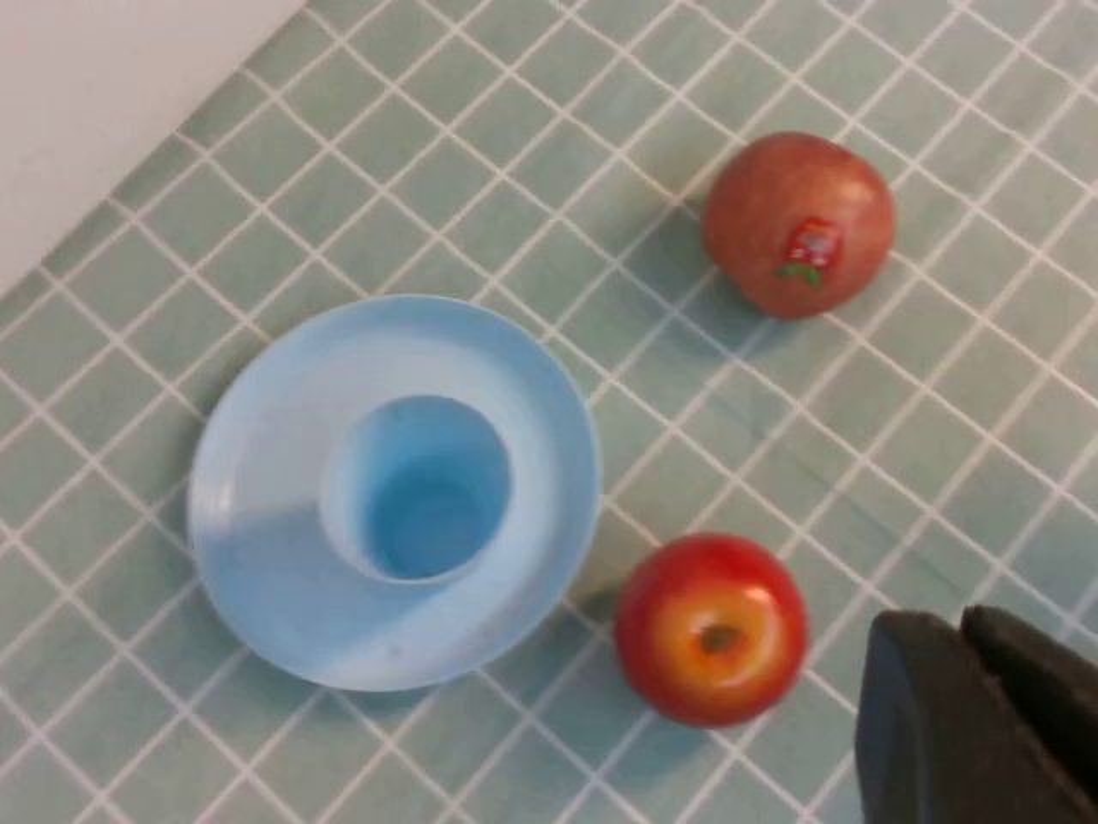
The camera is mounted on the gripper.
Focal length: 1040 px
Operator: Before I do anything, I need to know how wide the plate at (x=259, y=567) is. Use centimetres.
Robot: 19.2 centimetres
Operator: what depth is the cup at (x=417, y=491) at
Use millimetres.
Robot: 473 millimetres
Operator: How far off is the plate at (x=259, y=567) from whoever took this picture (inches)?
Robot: 19.0 inches
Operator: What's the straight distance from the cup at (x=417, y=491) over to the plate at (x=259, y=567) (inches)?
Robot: 3.2 inches
